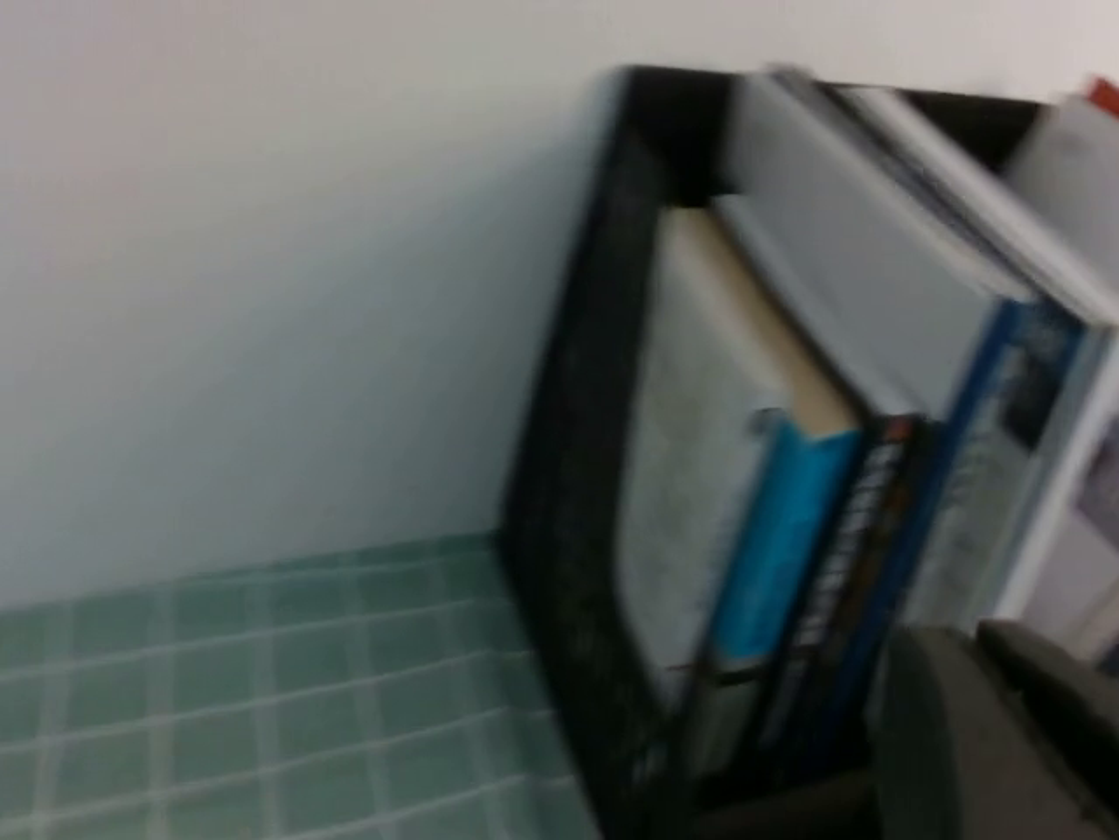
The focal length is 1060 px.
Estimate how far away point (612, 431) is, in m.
0.507
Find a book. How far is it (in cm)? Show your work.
Position in the image: (712, 398)
Endpoints: (666, 705), (733, 262)
Size in pixels = √((733 − 666)² + (705 − 262)²) = 448 px
Physical size ≈ 18.7 cm
Depth = focal length × physical size / size in pixels = 1060 × 18.7 / 448 = 44.2 cm
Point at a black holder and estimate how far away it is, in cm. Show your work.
Position in the image: (658, 161)
Endpoints: (590, 797), (631, 68)
Size in pixels = √((631 − 590)² + (797 − 68)²) = 730 px
Physical size ≈ 35.1 cm
Depth = focal length × physical size / size in pixels = 1060 × 35.1 / 730 = 51.0 cm
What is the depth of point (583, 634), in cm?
54.5
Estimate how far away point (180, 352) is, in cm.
50.2
